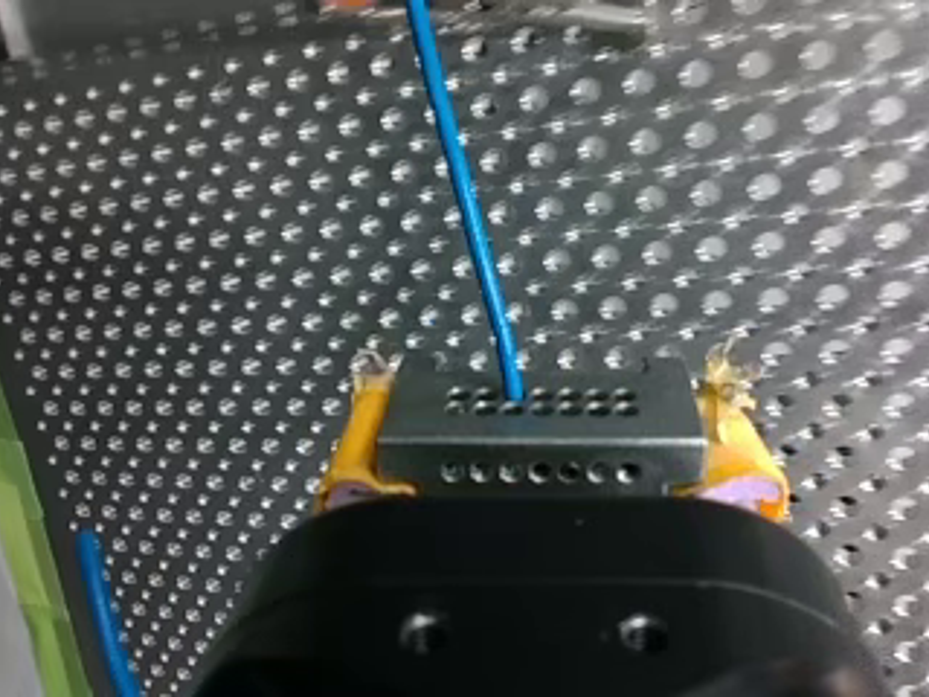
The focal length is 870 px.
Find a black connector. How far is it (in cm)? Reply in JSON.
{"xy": [535, 448], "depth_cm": 11.0}
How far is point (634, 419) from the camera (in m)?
0.113
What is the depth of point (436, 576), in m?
0.080
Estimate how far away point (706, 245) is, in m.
0.315
